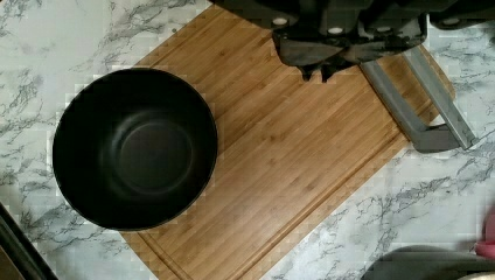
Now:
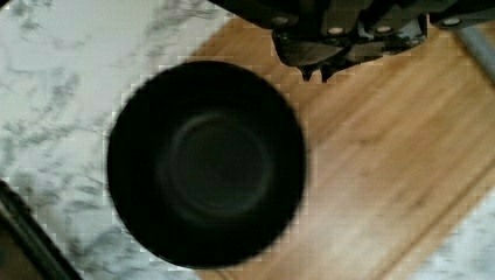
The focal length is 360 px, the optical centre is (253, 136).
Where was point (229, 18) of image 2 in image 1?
[172, 34]
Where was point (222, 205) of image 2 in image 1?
[154, 187]
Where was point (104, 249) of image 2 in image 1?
[52, 222]
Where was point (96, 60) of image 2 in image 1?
[57, 64]
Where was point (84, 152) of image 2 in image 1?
[41, 141]
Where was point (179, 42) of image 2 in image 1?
[129, 52]
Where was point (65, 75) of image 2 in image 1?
[31, 76]
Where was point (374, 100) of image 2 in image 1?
[282, 105]
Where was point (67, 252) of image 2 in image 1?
[20, 224]
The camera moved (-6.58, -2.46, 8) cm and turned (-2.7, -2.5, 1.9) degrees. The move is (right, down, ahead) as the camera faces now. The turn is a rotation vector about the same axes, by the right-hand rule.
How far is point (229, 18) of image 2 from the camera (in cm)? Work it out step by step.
Match in image 1: (172, 34)
Lens distortion: small
Corrected for the turn = (172, 34) rotated by (2.7, 2.5, -1.9) degrees = (184, 19)
Parallax in x = 184 - 229 = -45 px
Pixels from centre = 184 - 253 = -69 px
Depth = (focal length * move right - pixels from centre * move ahead) / parallax = (360 * (-6.58) - (-69) * 8) / (-45) = (-2368.8 - (-552)) / (-45) = -1816.8 / (-45) = 40.4 cm
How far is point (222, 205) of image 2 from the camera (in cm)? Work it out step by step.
Match in image 1: (154, 187)
Lens distortion: small
Corrected for the turn = (154, 187) rotated by (2.7, 2.5, -1.9) degrees = (173, 172)
Parallax in x = 173 - 222 = -49 px
Pixels from centre = 173 - 253 = -80 px
Depth = (focal length * move right - pixels from centre * move ahead) / parallax = (360 * (-6.58) - (-80) * 8) / (-49) = (-2368.8 - (-640)) / (-49) = -1728.8 / (-49) = 35.3 cm
